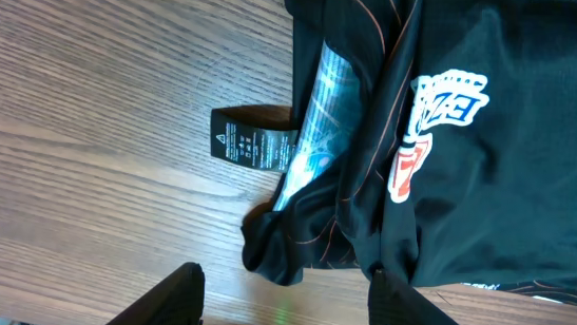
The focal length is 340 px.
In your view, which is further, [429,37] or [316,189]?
[316,189]

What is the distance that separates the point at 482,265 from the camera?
19.8 centimetres

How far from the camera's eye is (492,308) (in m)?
0.271

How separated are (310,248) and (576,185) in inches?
5.25

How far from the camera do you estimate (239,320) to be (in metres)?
0.310

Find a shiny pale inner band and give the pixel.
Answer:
(319,107)

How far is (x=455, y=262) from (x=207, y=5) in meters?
0.186

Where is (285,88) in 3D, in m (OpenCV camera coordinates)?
(-0.002, -0.035, 0.163)

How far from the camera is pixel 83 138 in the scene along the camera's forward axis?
19.0 cm

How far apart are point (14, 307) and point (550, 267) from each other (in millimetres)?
436

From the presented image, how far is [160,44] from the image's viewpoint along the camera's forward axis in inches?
6.04

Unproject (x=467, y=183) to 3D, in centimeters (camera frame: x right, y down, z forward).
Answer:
(8.7, 1.0, 16.5)

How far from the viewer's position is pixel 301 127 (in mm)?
171

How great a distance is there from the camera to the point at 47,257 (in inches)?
10.46

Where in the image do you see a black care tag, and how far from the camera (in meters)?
(251, 146), 0.176 meters

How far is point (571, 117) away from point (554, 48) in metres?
0.034

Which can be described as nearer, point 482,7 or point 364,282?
point 482,7

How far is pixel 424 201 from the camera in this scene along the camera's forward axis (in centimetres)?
17.1

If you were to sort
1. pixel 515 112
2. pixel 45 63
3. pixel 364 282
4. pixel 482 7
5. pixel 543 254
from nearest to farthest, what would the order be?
1. pixel 482 7
2. pixel 515 112
3. pixel 45 63
4. pixel 543 254
5. pixel 364 282
